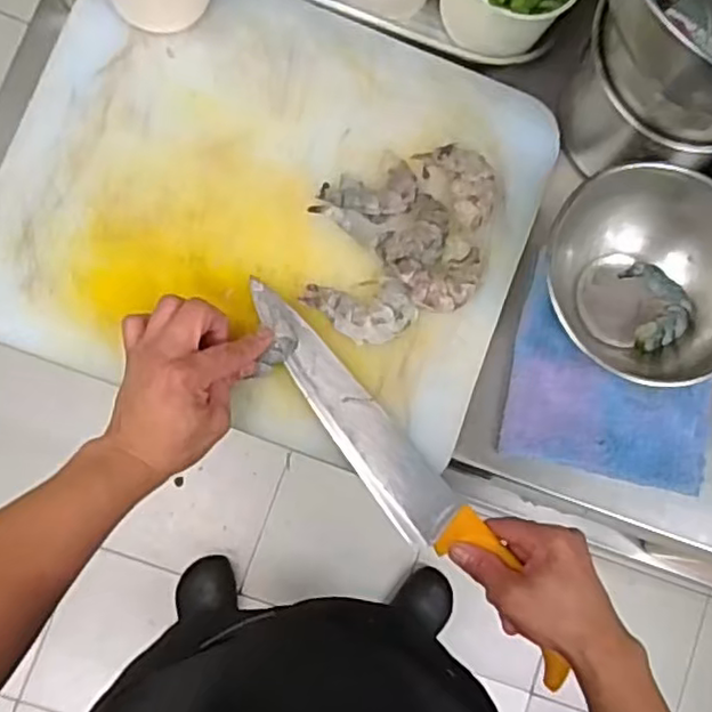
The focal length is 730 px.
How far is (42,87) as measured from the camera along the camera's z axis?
0.60m

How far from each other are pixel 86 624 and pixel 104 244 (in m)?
0.96

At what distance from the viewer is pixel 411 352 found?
573mm

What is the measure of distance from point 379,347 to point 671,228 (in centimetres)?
24.2

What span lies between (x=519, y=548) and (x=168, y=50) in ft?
1.52

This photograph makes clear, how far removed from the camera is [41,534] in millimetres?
414

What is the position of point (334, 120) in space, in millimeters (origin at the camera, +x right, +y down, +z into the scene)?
(-13, -178, 609)

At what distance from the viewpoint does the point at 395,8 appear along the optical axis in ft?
2.11

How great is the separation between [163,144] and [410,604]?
91.5 cm

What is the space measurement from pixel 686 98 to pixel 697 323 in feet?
0.56

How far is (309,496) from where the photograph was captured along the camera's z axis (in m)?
1.36

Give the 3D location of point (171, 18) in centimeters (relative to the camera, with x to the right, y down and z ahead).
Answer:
(-13.8, -25.1, 61.5)

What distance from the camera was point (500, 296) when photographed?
587mm

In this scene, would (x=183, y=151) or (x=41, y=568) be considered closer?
(x=41, y=568)

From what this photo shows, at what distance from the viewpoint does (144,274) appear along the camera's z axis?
56.8cm

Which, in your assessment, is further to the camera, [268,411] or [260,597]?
[260,597]

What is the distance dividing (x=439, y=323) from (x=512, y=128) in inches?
6.74

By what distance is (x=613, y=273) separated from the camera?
0.61 m

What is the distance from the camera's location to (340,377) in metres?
0.55

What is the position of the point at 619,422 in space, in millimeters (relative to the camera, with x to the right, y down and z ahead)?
(216, 59, 580)

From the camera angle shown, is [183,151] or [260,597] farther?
[260,597]

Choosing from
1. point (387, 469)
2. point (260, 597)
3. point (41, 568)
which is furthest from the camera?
point (260, 597)

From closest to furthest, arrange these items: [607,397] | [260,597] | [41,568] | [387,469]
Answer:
[41,568], [387,469], [607,397], [260,597]
